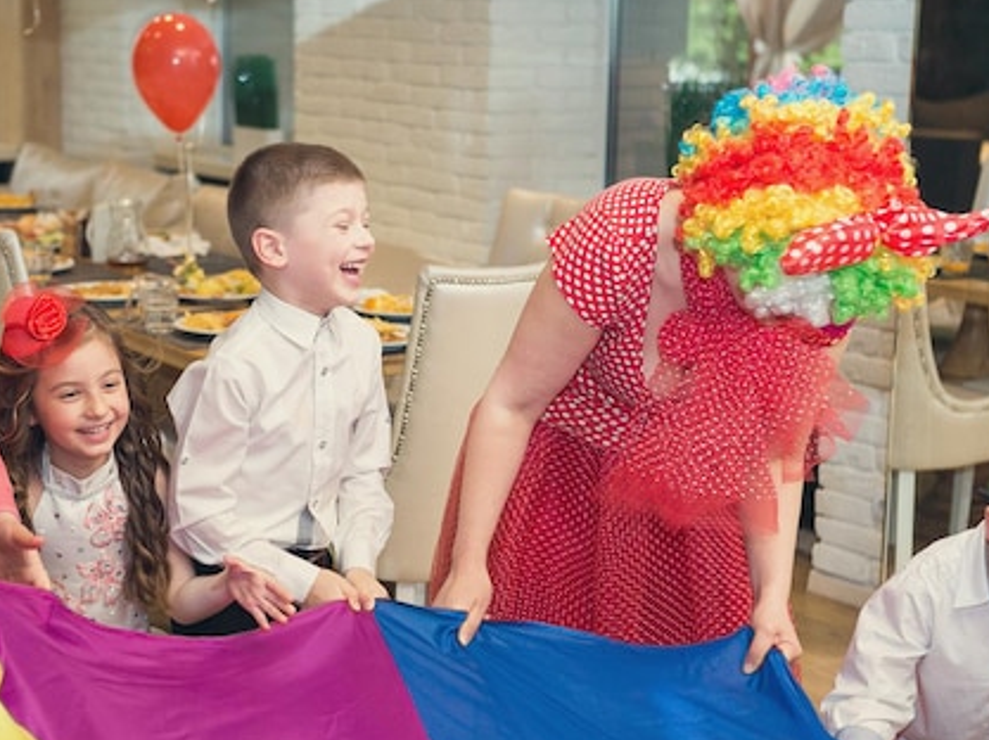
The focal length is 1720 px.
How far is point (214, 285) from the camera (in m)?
4.95
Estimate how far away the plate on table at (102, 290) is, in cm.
507.0
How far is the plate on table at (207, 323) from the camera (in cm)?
441.0
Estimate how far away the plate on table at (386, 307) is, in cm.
464.5
